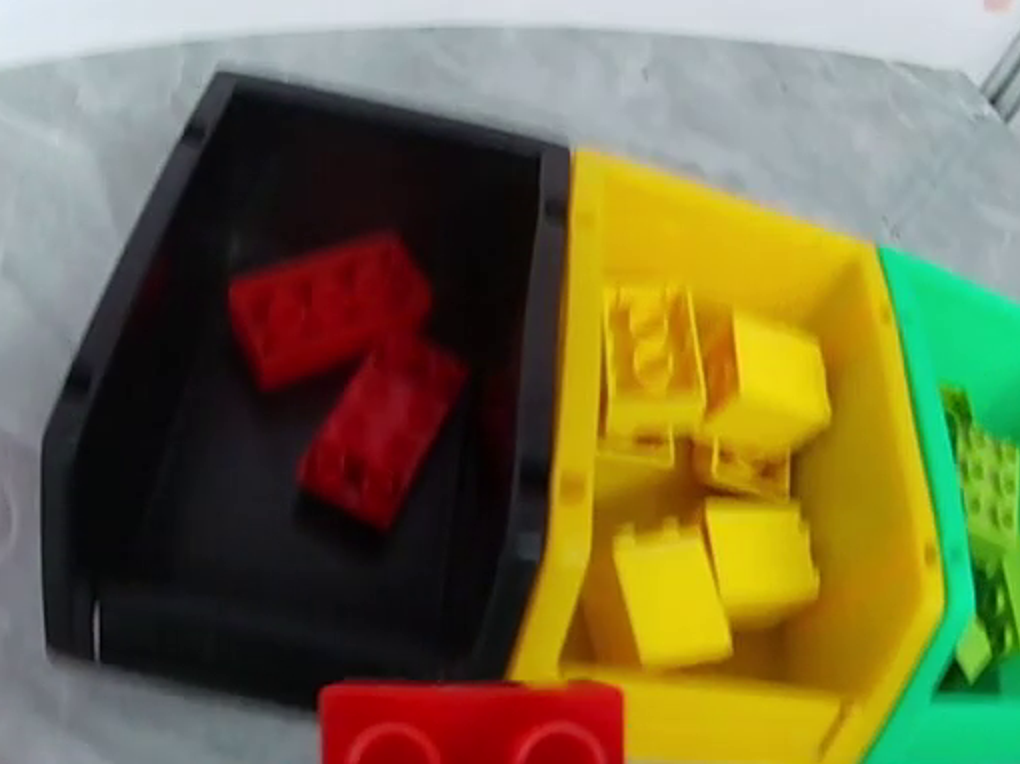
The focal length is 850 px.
In the real world, how wide is the black container? Give it in millimetres. Tell me briefly. -> Looks like 118 mm.
How wide should I open the fingers to get around the studs-up brick near (317, 311)? Give it in millimetres. Answer in a sentence. -> It measures about 38 mm.
Tell me the actual length of the studs-up brick near (317, 311). Give it in millimetres. Tell me briefly. -> Around 67 mm, longest side.
How distant is the black container near (191, 569) from the studs-up brick near (317, 311)? Give it in millimetres. Tell me briefly. -> Around 95 mm, point to point.
